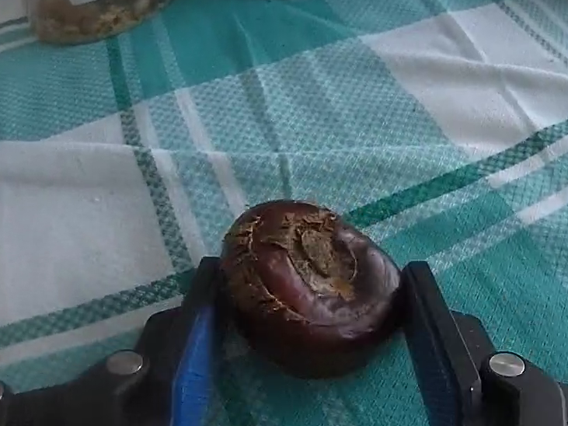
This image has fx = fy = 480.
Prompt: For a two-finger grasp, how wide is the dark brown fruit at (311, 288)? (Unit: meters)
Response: Approx. 0.044 m.

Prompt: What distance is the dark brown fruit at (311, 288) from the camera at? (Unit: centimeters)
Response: Approx. 10.2 cm.

